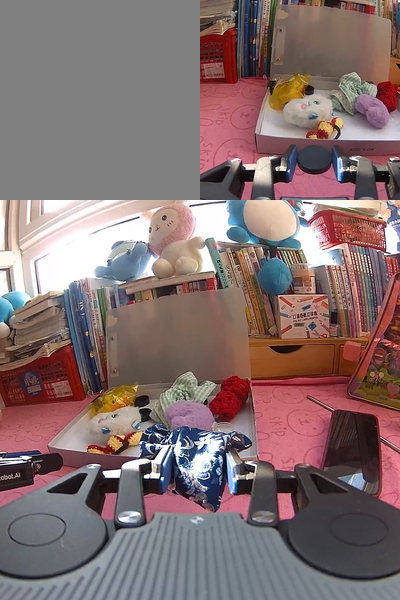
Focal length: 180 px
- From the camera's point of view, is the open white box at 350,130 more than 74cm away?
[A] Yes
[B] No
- B
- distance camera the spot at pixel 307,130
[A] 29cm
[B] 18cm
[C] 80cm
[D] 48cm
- A
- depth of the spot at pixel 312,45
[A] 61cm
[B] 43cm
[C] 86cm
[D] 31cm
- B
